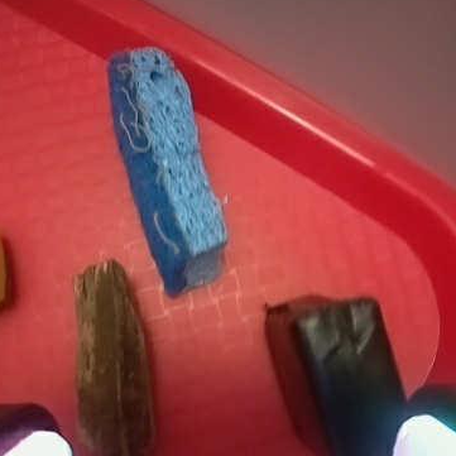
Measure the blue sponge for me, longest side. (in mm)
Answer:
78 millimeters
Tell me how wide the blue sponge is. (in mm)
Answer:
23 millimeters
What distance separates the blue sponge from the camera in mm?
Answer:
127 millimeters
